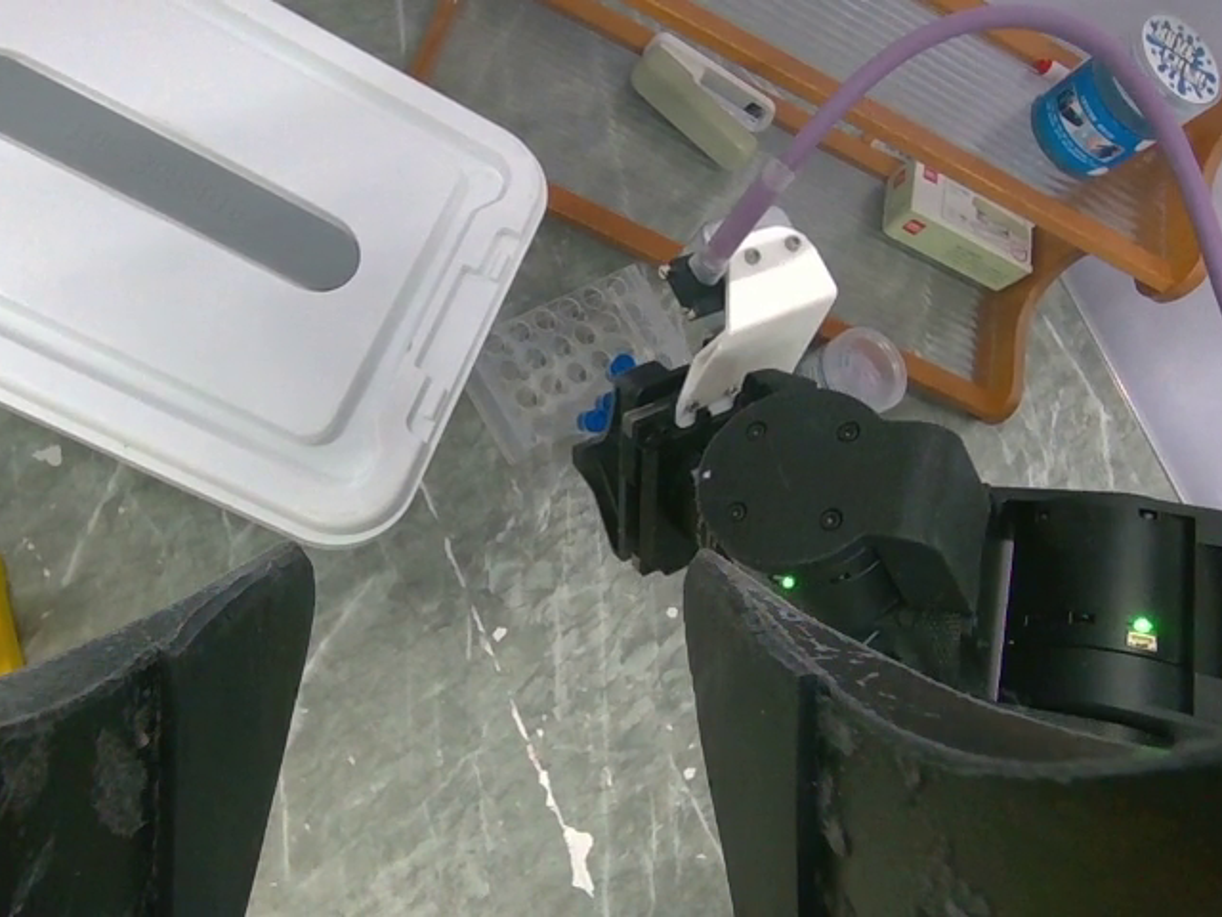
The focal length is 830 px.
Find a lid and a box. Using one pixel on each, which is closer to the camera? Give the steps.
Lid: pixel (136, 209), depth ≈ 32.0 cm
Box: pixel (946, 220), depth ≈ 60.7 cm
Compare the depths: 32.0 < 60.7
Closer to the camera: lid
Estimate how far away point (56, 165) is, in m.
0.315
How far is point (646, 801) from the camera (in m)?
0.476
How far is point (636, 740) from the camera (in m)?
0.485
